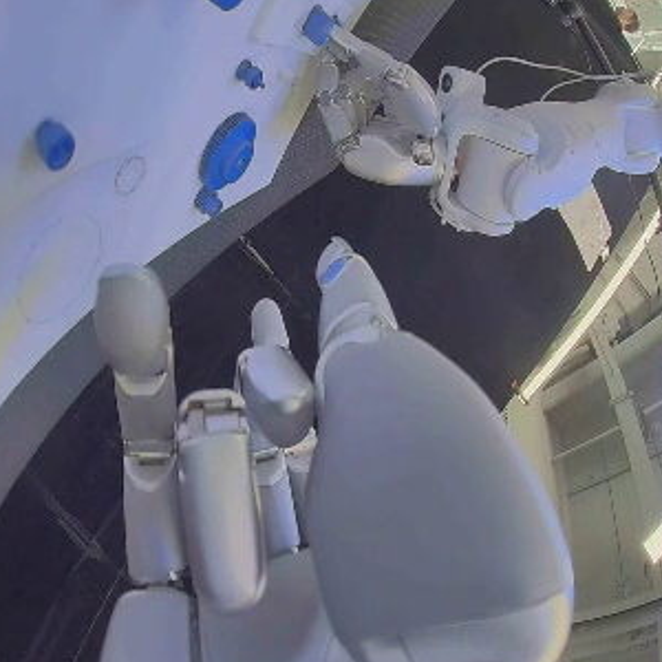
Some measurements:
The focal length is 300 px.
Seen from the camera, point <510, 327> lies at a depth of 103.2 cm.
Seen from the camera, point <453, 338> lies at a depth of 107.3 cm.
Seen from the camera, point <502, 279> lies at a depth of 100.3 cm.
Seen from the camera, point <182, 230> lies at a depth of 26.4 cm.
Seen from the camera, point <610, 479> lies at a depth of 174.8 cm.
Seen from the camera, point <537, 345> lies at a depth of 102.7 cm.
